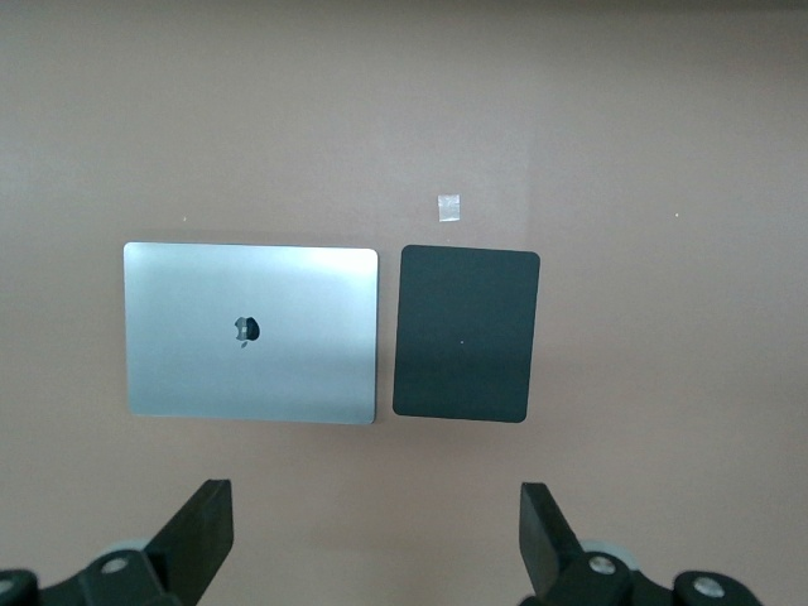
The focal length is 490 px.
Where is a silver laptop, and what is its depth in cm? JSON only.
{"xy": [243, 331], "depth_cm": 57.5}
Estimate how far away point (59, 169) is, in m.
0.573
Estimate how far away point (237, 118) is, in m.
0.561
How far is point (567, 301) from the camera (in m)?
0.573
